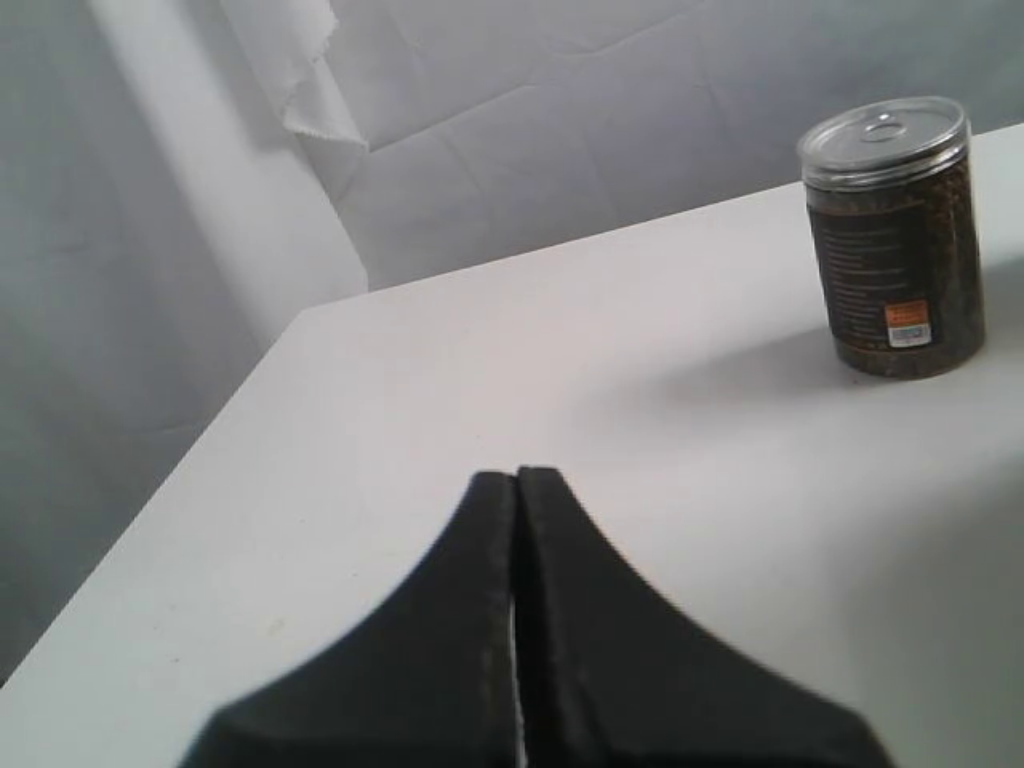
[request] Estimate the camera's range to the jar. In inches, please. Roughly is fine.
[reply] From the viewpoint of this photo, the jar is 14in away.
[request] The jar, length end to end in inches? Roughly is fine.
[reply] Measured end to end, the jar is approximately 5in.
